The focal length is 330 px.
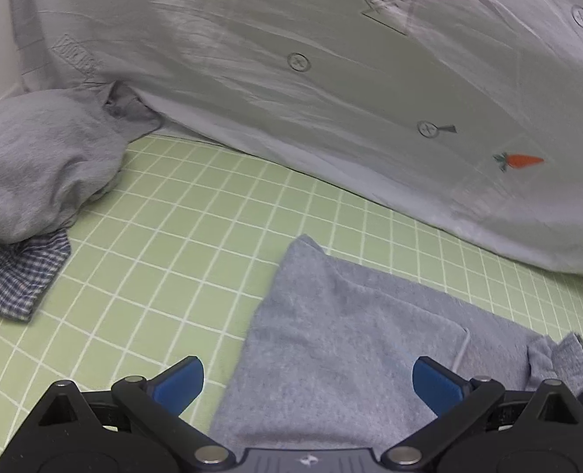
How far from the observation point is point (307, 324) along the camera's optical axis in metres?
0.275

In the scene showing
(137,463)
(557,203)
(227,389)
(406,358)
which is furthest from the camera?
(557,203)

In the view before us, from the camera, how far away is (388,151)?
43.4 cm

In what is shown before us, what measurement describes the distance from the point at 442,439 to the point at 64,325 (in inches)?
12.58

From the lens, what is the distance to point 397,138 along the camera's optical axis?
1.367 ft

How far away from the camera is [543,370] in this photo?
10.95 inches

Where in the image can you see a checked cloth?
(15,280)

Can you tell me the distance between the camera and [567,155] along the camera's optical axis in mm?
319

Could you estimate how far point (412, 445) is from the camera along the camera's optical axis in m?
0.056

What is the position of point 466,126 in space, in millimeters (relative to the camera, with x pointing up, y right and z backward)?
(150, 221, -364)

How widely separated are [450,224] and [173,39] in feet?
1.605

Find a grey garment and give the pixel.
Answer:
(32, 175)

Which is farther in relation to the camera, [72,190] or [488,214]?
[488,214]

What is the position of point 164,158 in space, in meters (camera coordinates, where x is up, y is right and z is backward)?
(0.118, -0.186, -0.449)

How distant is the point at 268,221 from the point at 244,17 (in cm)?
27.1

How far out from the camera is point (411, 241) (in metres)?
0.420

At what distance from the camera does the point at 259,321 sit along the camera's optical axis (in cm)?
27.5

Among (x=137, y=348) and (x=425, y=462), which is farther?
(x=137, y=348)

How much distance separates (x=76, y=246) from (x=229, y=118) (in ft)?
0.920

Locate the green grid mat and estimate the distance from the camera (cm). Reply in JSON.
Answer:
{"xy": [185, 245], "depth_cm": 34.5}
